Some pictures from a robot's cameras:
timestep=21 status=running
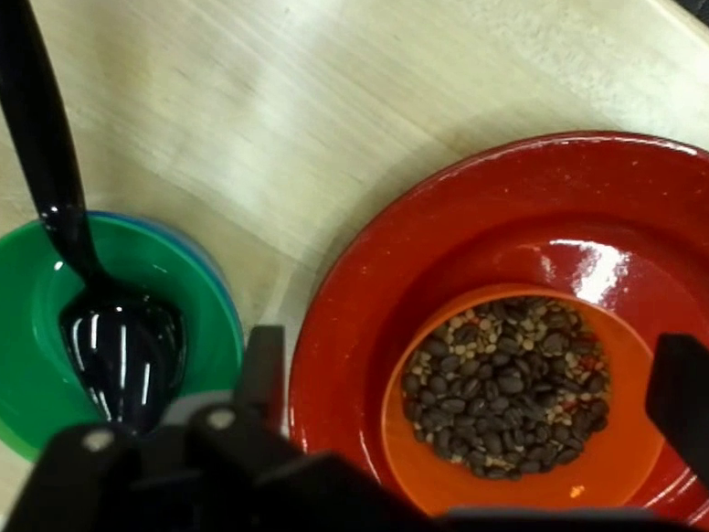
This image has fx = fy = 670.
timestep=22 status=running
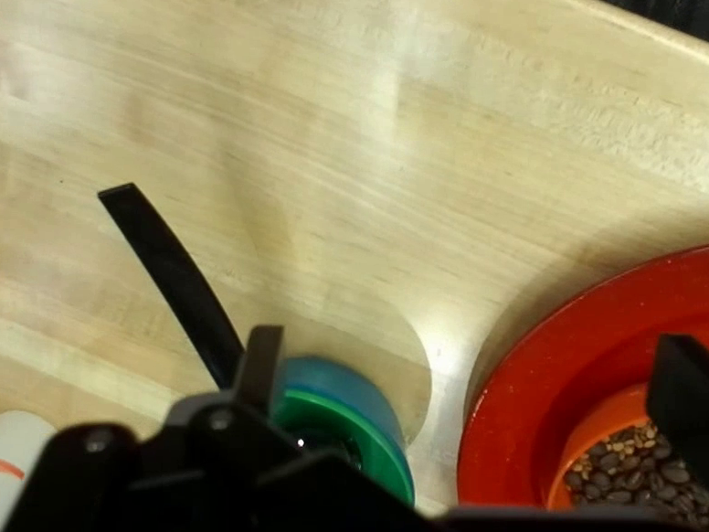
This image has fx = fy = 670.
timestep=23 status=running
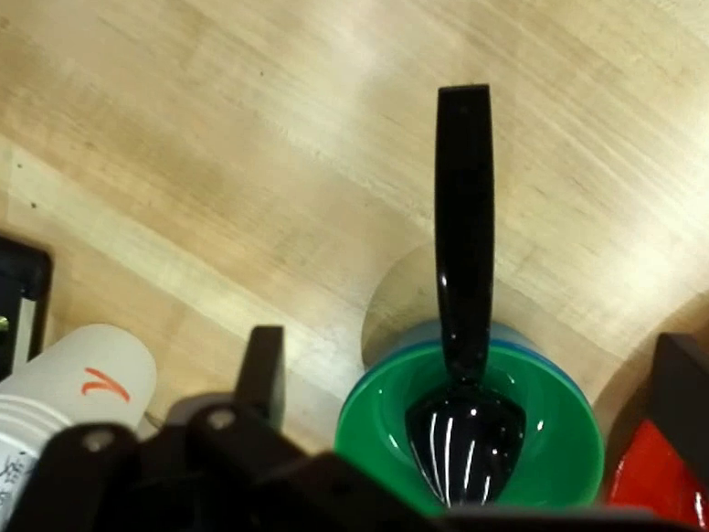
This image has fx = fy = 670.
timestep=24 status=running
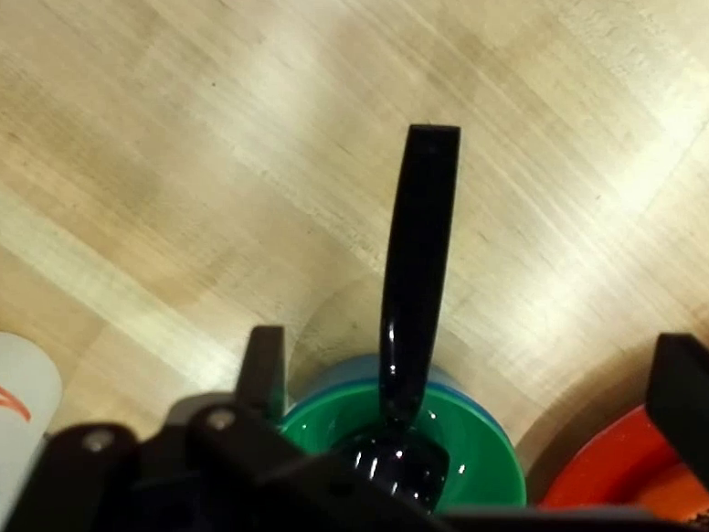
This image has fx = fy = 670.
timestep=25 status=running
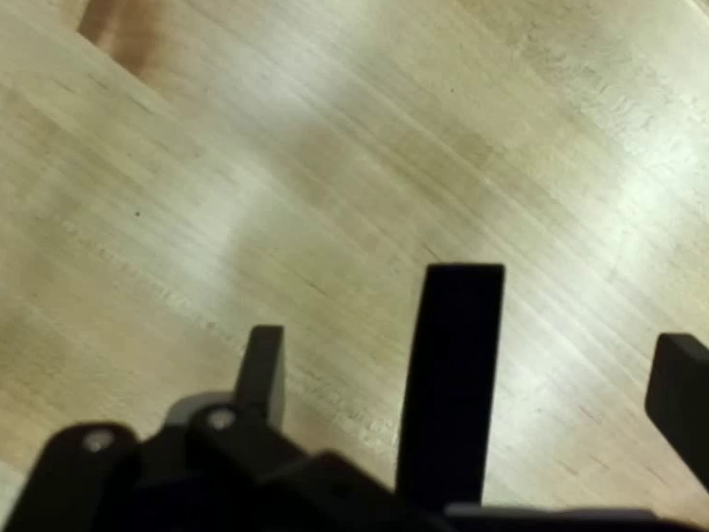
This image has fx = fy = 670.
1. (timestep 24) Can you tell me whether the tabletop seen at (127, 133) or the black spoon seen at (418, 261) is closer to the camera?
The black spoon
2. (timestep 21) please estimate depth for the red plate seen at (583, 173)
Roughly 287 millimetres
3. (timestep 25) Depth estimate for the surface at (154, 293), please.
Roughly 223 millimetres
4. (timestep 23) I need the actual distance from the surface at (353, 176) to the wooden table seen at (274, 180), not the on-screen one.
Roughly 38 millimetres
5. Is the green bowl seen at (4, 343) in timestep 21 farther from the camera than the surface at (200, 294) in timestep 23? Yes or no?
No
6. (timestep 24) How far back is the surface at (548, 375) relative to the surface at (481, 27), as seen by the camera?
Roughly 53 millimetres
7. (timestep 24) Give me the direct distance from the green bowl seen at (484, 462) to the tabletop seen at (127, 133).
Roughly 223 millimetres
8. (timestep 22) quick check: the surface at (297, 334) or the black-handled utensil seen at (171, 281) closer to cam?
The black-handled utensil seen at (171, 281)
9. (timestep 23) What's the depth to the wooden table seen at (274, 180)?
Roughly 325 millimetres
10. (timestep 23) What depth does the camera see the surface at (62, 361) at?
Roughly 318 millimetres
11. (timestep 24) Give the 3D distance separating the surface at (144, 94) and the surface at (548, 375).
Roughly 234 millimetres
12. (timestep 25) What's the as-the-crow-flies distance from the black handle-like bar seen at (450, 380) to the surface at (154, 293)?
Roughly 118 millimetres
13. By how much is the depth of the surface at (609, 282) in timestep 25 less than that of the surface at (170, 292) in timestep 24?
93 millimetres
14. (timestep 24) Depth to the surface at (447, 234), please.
Roughly 229 millimetres
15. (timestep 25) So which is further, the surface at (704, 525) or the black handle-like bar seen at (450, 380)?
The surface at (704, 525)
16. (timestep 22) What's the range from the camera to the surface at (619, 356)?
Roughly 315 millimetres
